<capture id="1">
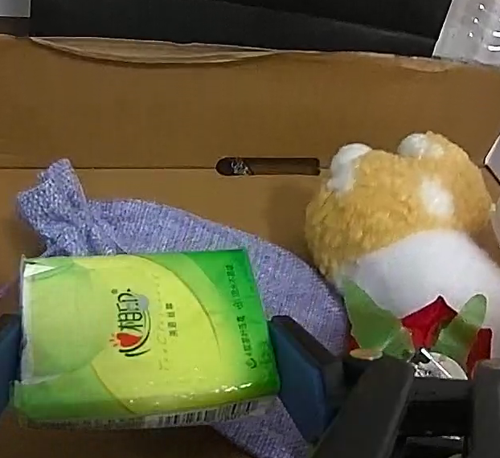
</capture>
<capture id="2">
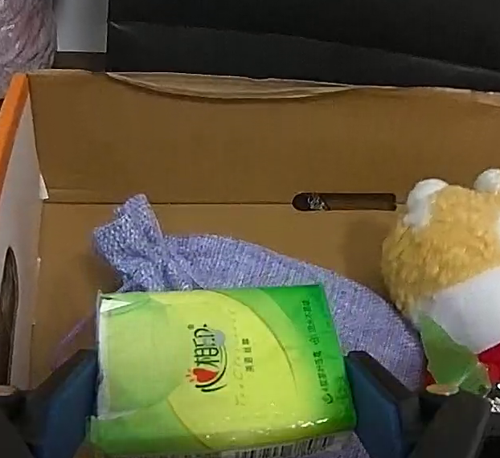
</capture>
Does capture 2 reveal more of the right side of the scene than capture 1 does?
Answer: No.
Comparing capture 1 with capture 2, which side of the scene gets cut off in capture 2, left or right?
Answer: Right.
